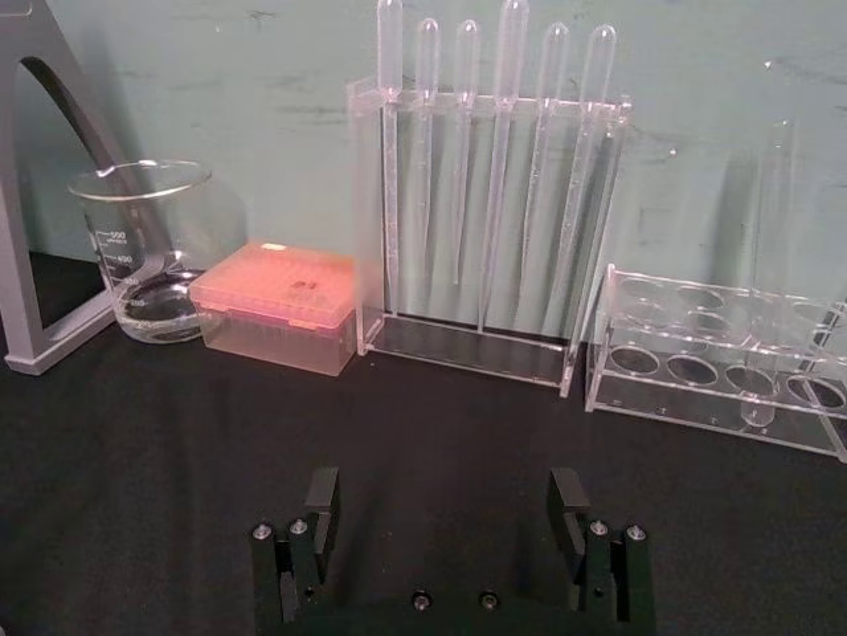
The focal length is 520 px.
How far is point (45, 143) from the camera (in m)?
0.452
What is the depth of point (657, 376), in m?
0.332
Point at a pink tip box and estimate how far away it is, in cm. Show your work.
Location: (277, 304)
Opposite edges: (190, 290), (355, 318)
Size in the image = sqrt((355 - 190)^2 + (318 - 290)^2) = 167 px
Actual size ≈ 11.9 cm
Depth = focal length * actual size / size in the image = 520 * 11.9 / 167 = 37.1 cm
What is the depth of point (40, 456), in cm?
29.8
